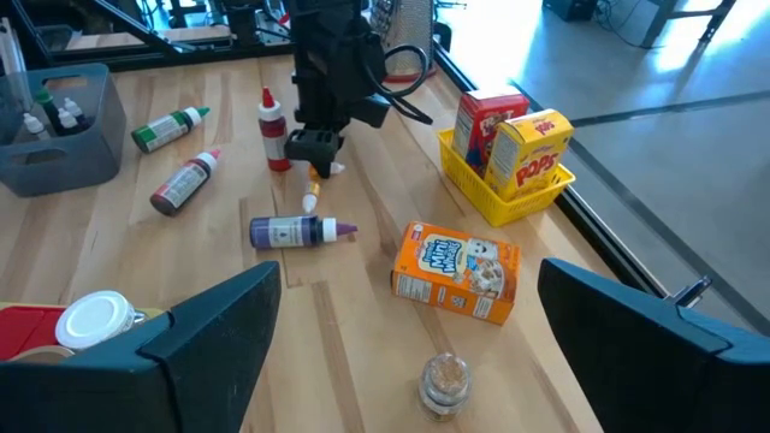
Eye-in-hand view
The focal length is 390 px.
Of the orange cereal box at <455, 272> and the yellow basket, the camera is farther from the yellow basket.
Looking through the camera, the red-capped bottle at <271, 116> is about 19.3 inches away.
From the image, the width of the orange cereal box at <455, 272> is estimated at 3.1 inches.
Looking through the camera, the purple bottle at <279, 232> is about 17.1 inches away.
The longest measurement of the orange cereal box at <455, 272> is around 4.7 inches.
